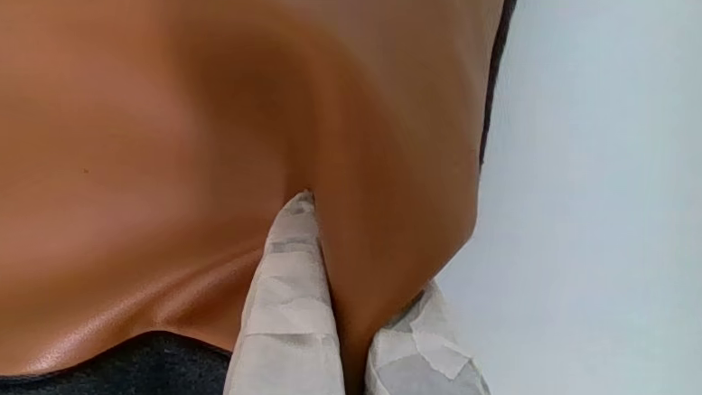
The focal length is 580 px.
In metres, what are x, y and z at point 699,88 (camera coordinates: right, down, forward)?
(0.137, -0.043, 0.253)

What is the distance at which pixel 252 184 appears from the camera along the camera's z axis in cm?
14.5

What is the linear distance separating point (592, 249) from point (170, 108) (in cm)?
16.8

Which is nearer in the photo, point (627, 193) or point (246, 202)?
point (246, 202)

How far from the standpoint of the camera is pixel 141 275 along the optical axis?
0.144 metres

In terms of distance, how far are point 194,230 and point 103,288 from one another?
0.030 m

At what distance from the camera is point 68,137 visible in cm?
15.3

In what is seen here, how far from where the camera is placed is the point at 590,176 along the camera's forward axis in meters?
0.247

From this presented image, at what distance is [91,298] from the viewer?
144mm

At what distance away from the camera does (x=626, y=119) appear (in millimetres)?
254

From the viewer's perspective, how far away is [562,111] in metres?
0.262

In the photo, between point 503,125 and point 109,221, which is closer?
point 109,221

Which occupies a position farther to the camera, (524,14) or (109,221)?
(524,14)

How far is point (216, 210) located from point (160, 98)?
36 millimetres

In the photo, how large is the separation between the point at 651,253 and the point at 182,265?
0.577 ft

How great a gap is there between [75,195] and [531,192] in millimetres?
177

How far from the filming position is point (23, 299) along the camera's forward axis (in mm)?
146

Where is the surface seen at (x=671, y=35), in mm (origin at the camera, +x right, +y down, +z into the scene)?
(132, -67, 266)

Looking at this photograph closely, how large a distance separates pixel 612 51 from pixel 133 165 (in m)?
0.212

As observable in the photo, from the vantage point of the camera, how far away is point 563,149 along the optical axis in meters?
0.255

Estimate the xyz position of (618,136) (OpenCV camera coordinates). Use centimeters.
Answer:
(10.7, -2.4, 25.2)
